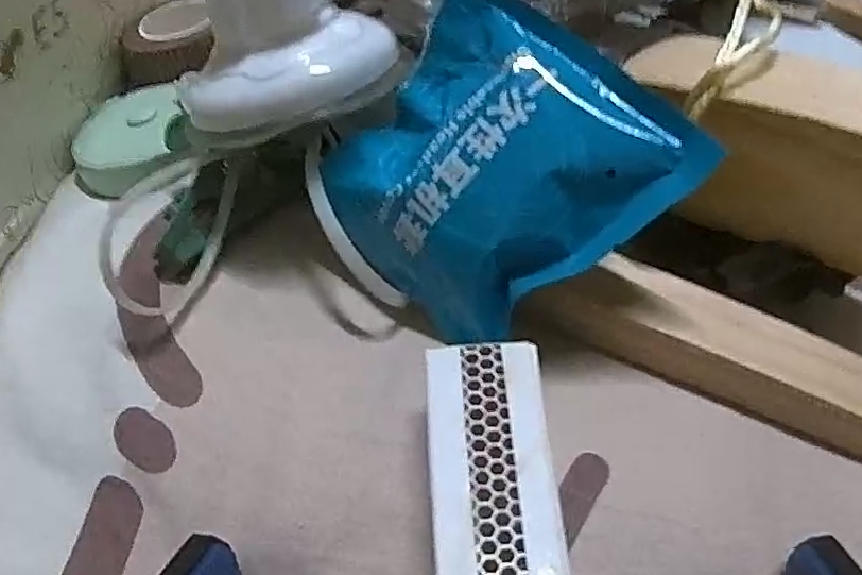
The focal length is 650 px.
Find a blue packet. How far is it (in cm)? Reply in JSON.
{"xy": [522, 155], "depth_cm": 11.4}
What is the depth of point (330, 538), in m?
0.105
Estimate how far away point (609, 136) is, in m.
0.111
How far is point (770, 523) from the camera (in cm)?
11.3
